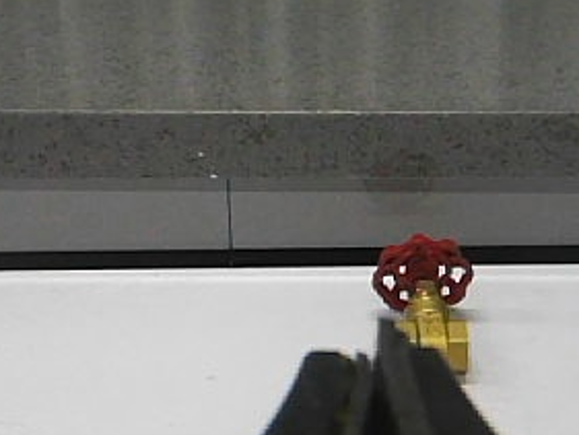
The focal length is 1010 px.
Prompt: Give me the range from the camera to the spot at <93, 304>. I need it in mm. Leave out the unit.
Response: 566

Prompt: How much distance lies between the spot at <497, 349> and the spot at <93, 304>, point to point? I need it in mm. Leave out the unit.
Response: 220

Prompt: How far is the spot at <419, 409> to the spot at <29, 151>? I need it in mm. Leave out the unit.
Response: 498

